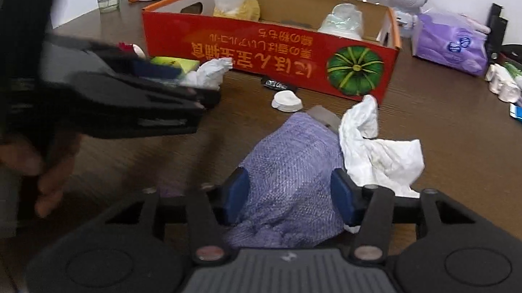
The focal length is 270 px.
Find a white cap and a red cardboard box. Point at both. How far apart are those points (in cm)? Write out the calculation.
White cap: at (285, 101), depth ≈ 26.1 cm
Red cardboard box: at (253, 52), depth ≈ 29.0 cm
Difference across the image ≈ 6.6 cm
Depth difference = 29.0 − 26.1 = 2.9 cm
Straight-line distance = √(difference across the image² + depth difference²) = √(6.6² + 2.9²) = 7.2 cm
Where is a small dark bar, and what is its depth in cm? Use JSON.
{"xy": [278, 85], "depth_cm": 29.1}
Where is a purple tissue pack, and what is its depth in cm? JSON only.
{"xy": [449, 45], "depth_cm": 38.1}
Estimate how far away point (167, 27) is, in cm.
30.2
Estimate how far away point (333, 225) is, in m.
0.123
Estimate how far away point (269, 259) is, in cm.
5.4
